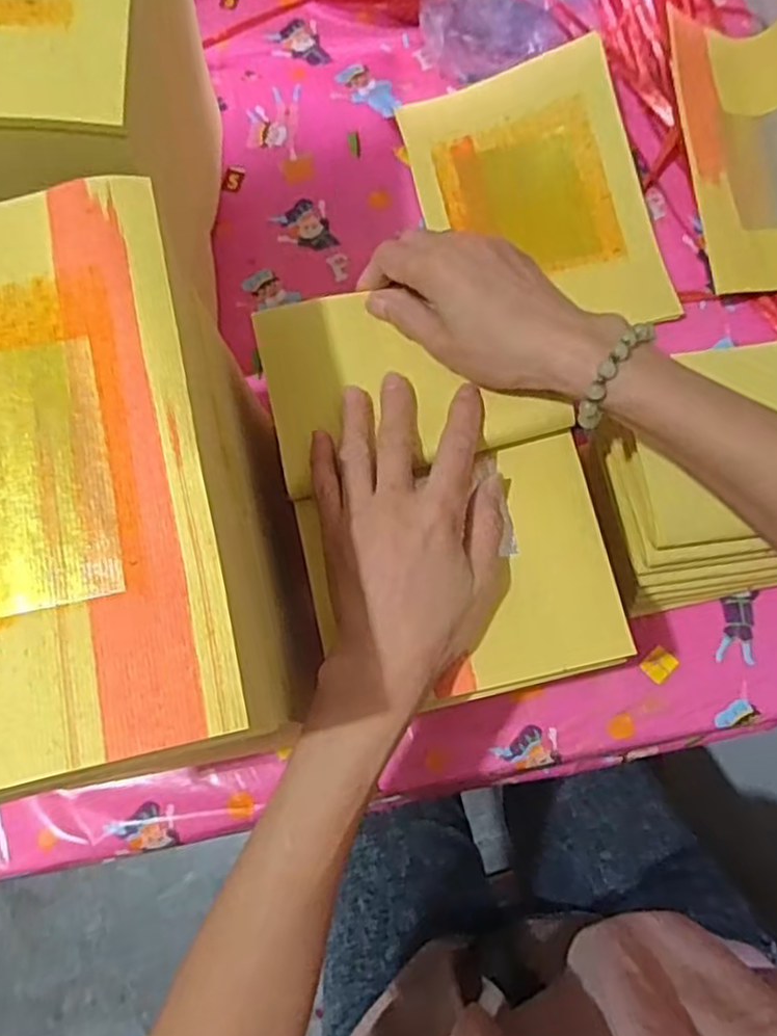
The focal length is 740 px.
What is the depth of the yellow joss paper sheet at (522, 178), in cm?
56.1
